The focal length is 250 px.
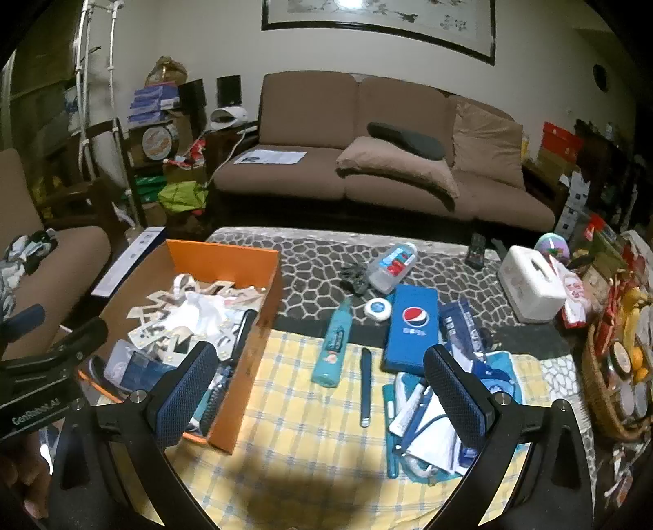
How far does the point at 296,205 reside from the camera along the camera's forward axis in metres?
1.105

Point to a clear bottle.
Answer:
[390,265]

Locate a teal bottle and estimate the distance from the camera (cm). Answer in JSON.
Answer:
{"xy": [335, 343], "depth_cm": 34.8}

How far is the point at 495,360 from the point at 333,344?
0.885 feet

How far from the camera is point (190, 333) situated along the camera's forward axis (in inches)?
12.23

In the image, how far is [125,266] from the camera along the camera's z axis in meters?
0.682

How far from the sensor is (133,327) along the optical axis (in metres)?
0.335

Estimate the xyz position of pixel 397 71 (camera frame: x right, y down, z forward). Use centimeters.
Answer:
(51.9, -133.6, 123.1)

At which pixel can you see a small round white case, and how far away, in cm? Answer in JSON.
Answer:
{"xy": [378, 308], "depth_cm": 41.8}

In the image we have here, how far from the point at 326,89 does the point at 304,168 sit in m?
0.712

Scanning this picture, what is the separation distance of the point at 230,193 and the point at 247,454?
107.6 centimetres

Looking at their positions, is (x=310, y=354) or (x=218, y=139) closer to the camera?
(x=310, y=354)

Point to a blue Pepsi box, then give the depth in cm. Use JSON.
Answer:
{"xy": [412, 326], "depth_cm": 36.1}

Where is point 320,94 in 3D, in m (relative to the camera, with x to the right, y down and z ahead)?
(-0.001, -1.089, 1.274)

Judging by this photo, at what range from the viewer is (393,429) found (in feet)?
0.830

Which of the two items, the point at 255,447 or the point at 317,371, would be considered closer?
the point at 255,447

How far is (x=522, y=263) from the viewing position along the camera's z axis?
0.419 meters

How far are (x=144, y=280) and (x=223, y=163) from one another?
905mm

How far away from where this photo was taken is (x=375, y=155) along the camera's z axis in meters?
0.941

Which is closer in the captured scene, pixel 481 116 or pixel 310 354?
pixel 310 354

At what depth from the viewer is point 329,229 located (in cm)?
114.7
